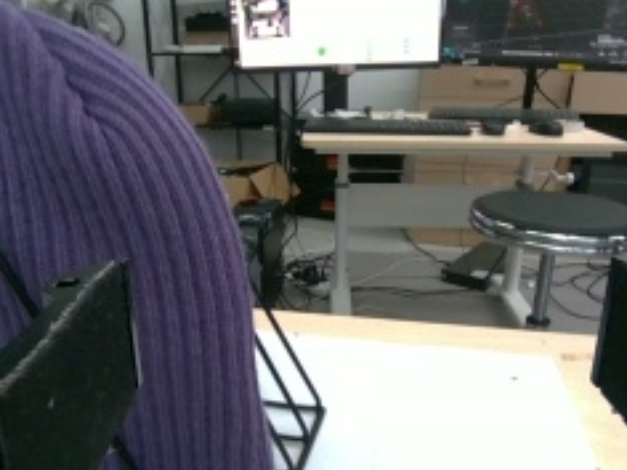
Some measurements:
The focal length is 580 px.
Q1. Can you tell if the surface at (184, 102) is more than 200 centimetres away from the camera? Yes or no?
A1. yes

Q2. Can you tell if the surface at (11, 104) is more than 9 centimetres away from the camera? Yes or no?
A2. yes

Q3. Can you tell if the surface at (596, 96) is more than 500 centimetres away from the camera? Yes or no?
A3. no

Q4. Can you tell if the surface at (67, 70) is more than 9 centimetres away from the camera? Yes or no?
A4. yes

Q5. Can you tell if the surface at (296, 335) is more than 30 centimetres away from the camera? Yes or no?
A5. yes

